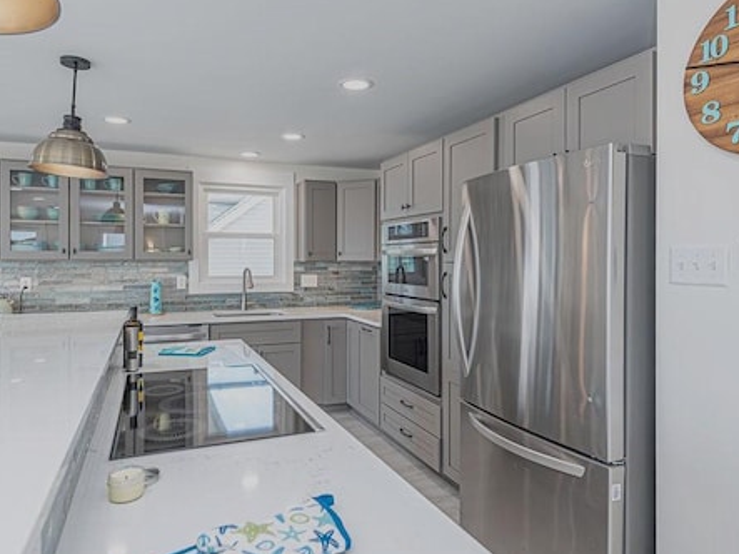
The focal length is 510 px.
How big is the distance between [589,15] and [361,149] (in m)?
2.33

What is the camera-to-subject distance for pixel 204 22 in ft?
6.28

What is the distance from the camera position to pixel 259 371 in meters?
2.09

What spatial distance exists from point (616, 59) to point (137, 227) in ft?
11.0

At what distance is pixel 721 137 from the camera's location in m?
1.47

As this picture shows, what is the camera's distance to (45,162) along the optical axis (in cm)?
197

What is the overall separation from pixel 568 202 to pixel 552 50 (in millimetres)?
863

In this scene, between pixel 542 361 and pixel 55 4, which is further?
pixel 542 361

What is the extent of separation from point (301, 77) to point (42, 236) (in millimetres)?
2510

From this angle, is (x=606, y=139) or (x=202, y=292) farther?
(x=202, y=292)

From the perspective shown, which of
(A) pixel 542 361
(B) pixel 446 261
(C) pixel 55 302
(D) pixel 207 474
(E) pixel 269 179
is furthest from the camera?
(E) pixel 269 179

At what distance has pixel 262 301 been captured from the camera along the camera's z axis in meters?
4.58

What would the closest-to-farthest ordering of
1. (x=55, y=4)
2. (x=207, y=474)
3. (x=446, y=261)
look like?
1. (x=55, y=4)
2. (x=207, y=474)
3. (x=446, y=261)

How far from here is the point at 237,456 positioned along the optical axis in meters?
1.22

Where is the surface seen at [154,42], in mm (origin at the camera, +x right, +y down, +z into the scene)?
(-888, -960, 2069)

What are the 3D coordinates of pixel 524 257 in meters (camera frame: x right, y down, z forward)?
(0.57, -0.07, 1.91)

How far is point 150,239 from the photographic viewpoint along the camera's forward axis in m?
4.05

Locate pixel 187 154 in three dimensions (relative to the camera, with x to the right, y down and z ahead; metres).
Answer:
(-1.52, -1.02, 4.18)

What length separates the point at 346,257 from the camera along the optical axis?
4.56 metres

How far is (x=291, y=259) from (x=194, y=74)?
7.81ft

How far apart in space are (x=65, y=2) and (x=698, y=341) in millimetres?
2315

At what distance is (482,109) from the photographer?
119 inches
